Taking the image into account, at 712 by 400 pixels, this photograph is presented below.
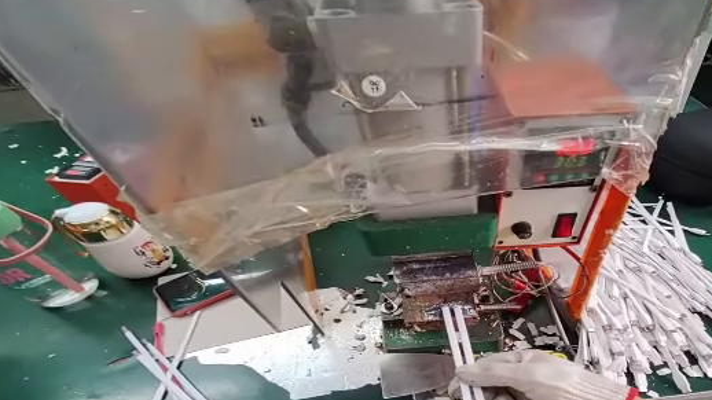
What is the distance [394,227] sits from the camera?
31.0cm

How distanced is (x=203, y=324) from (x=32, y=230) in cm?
25.1

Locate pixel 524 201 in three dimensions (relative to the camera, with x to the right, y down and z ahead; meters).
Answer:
(0.115, -0.003, 0.300)

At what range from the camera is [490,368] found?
29.3 cm

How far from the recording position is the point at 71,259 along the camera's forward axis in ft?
2.108

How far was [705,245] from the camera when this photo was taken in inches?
20.06

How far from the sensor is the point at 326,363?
448 millimetres

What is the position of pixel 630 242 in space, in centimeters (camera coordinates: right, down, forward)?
(35.5, 5.9, 52.2)

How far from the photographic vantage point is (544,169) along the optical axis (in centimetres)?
26.7

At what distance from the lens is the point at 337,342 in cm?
47.6

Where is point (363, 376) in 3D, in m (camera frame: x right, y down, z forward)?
(0.000, 0.236, 0.419)

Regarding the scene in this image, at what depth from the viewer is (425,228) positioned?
307 millimetres

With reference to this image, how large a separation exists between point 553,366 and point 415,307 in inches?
6.15

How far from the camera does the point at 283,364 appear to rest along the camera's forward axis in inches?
18.10

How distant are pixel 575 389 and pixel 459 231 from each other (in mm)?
174
